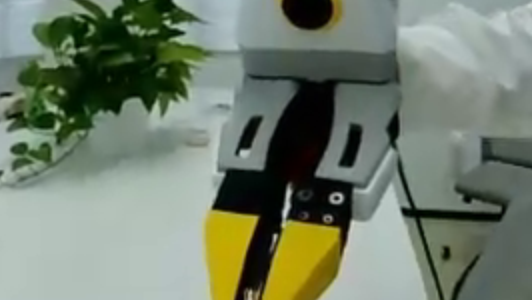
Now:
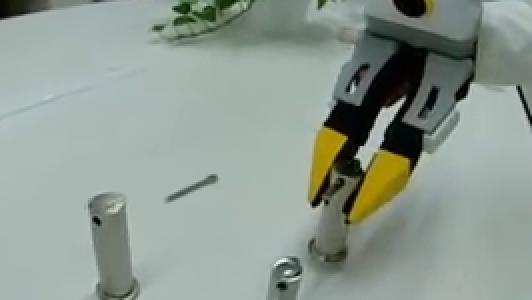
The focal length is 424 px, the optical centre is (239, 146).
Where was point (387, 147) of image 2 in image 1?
moved
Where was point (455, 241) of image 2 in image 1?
out of view
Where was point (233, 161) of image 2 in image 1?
out of view
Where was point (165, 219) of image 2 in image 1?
out of view
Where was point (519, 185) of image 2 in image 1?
[389, 284]
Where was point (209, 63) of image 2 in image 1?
[50, 208]
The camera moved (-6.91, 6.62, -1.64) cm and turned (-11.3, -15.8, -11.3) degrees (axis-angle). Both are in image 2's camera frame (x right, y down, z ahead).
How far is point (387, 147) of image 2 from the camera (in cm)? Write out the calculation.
Same point in image 1: it moved, so can't triangulate
Depth ≈ 24.0 cm
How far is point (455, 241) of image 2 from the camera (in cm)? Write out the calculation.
Same point in image 1: out of view, so can't triangulate
Depth ≈ 30.9 cm
